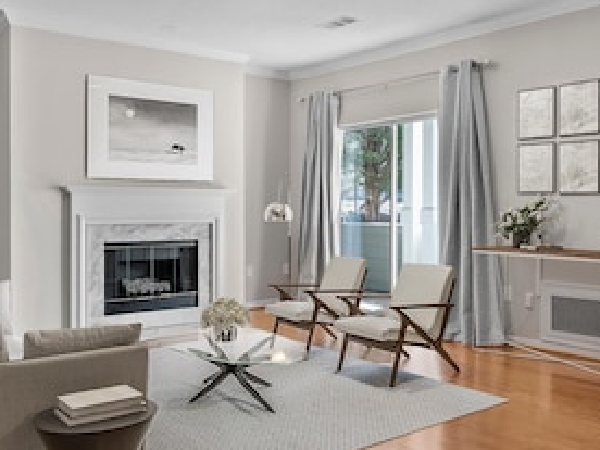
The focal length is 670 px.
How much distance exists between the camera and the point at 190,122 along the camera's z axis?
6904mm

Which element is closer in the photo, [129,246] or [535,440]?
[535,440]

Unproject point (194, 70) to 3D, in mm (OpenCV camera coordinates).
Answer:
(-1029, -1571, 6971)

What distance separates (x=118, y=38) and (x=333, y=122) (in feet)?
7.81

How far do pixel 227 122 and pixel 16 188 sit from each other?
207 cm

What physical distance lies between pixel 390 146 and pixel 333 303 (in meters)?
1.96

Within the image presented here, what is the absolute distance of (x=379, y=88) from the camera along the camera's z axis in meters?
7.04

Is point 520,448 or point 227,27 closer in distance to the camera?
point 520,448

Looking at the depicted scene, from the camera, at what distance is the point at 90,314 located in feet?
20.7

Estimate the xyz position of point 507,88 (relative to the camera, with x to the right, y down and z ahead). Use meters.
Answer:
(1.83, -1.21, 5.70)

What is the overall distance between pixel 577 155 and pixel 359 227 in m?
2.94

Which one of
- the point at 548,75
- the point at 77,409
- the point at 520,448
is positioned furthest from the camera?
the point at 548,75

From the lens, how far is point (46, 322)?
628 centimetres

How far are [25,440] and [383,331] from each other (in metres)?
2.43

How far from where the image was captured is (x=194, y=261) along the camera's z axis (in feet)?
22.5

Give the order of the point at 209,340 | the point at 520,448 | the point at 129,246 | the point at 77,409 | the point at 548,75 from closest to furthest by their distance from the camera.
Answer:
the point at 77,409
the point at 520,448
the point at 209,340
the point at 548,75
the point at 129,246

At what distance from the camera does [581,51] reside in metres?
5.11

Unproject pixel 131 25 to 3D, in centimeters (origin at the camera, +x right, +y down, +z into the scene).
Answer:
(-147, -180, 624)

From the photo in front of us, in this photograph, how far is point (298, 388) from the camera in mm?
4503

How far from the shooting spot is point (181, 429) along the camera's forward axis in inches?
150

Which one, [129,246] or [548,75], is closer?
[548,75]

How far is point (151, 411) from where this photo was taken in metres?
2.63

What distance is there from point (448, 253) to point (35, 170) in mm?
3689
